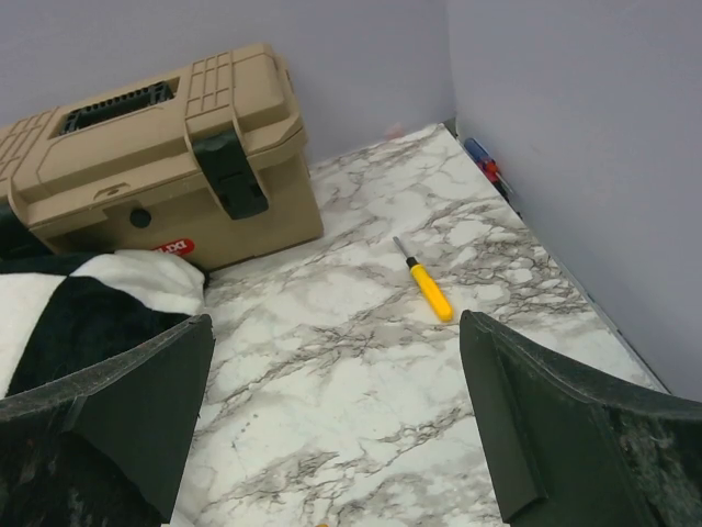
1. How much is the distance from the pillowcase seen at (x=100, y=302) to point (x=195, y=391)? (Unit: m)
0.360
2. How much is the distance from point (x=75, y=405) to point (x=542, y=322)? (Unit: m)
0.450
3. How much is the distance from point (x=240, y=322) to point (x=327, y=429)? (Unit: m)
0.191
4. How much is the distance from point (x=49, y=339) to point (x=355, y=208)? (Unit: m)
0.413
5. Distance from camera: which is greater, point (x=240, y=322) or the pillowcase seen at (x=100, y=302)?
point (x=240, y=322)
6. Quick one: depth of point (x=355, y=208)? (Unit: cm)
64.7
